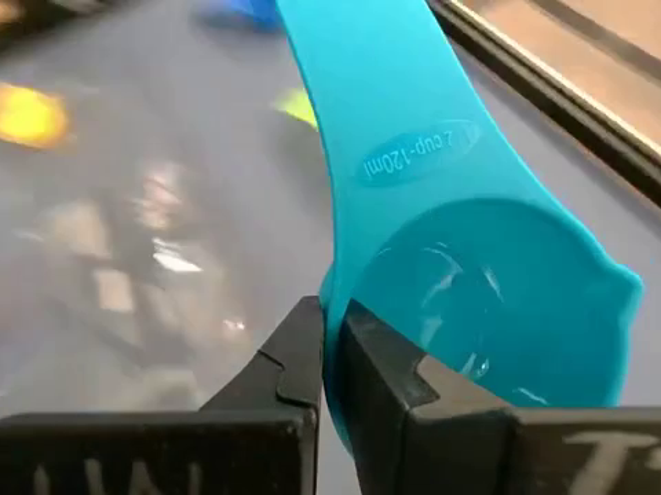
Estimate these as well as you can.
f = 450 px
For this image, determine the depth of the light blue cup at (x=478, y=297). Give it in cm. About 12.1 cm
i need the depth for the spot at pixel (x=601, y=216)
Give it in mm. About 321 mm
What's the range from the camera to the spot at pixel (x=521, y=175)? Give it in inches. About 4.2 in
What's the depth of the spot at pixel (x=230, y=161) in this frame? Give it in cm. About 37.7 cm
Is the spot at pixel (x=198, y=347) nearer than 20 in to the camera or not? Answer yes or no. Yes
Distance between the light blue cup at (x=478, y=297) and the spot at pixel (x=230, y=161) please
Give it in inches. About 11.7 in
